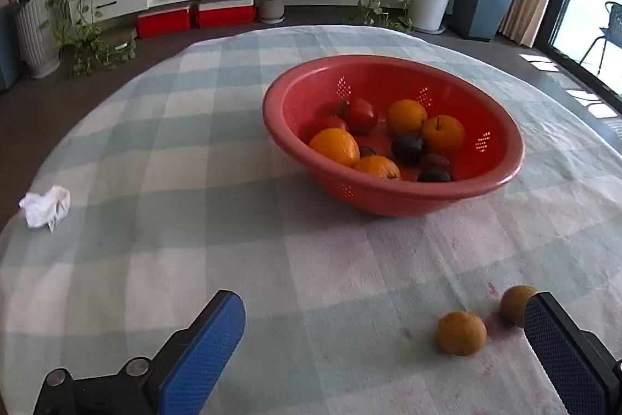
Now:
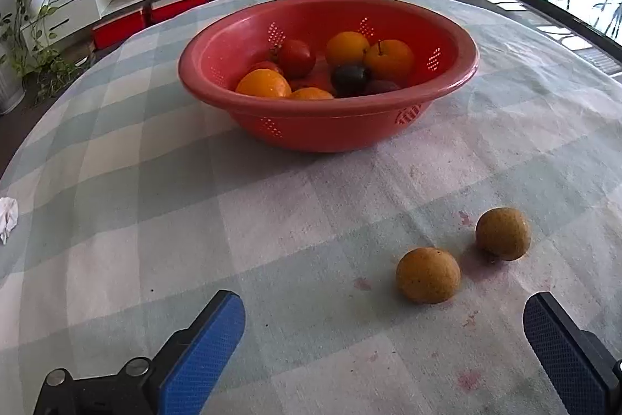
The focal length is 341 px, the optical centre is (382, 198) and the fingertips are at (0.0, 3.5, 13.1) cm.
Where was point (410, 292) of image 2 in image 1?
[446, 345]
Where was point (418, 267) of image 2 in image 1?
[456, 327]
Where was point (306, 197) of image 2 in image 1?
[364, 252]
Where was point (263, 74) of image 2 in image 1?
[337, 134]
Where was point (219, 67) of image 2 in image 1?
[293, 115]
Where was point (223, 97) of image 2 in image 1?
[303, 153]
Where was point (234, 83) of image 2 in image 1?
[306, 134]
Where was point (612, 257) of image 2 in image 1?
[605, 333]
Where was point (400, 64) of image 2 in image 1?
[453, 141]
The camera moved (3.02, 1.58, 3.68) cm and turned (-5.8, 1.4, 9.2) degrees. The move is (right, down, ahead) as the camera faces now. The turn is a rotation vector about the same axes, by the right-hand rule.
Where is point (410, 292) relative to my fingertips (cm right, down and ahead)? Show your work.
Match in image 1: (446, 345)
Lens distortion: too large to triangulate
Depth by eye: about 14.6 cm
Right of the camera: about 1.2 cm
Down from the camera: about 4.2 cm
Offset = (right, down, depth) - fingertips = (1.2, 4.2, 14.6) - (0.0, 3.5, 13.1) = (1.2, 0.7, 1.5) cm
Between the fingers? maybe
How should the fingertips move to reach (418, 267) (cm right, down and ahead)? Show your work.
Match in image 1: (456, 327)
Lens distortion: too large to triangulate
Depth by eye: about 14.4 cm
Right of the camera = (x - centre x) * depth / focal length = (418 - 382) * 14.4 / 341 = 1.5 cm
Down from the camera = (y - centre y) * depth / focal length = (267 - 198) * 14.4 / 341 = 2.9 cm
Offset = (right, down, depth) - fingertips = (1.5, 2.9, 14.4) - (0.0, 3.5, 13.1) = (1.5, -0.6, 1.3) cm
Between the fingers? maybe
